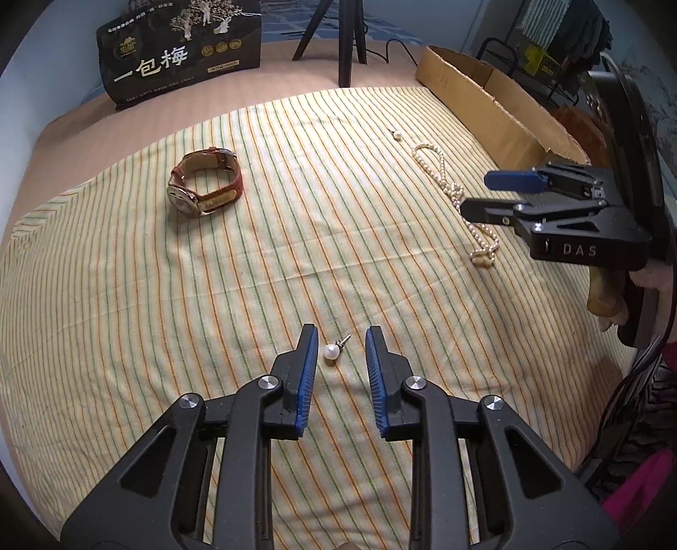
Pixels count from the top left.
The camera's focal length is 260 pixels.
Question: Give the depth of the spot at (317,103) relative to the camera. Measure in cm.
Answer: Roughly 24.1 centimetres from the viewpoint.

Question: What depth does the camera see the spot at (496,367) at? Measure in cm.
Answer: It's roughly 14.5 centimetres from the lens.

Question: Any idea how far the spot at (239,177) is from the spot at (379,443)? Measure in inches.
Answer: About 7.5 inches, straight-line.

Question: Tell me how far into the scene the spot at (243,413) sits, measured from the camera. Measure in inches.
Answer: That's 2.5 inches.

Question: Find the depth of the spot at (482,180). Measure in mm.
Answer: 222 millimetres from the camera.

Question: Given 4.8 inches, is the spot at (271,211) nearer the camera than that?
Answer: No.

